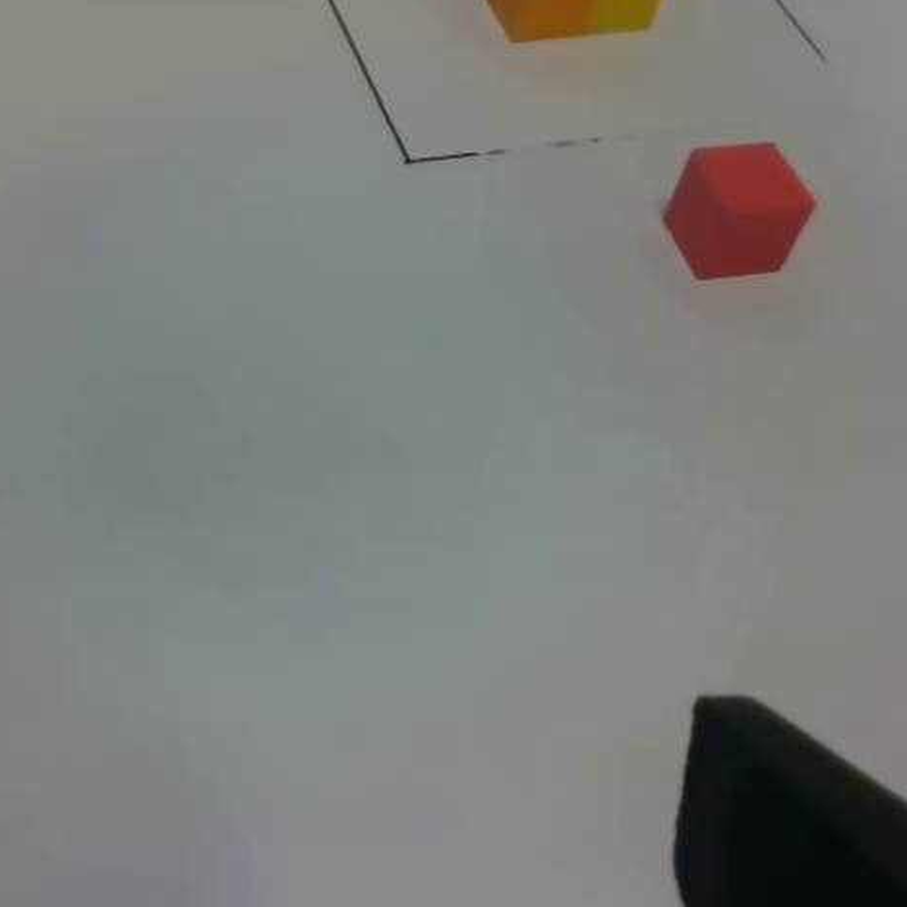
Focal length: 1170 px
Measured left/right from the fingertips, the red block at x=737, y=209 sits 17.6 centimeters to the right.
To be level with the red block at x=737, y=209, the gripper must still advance 37.5 centimeters.
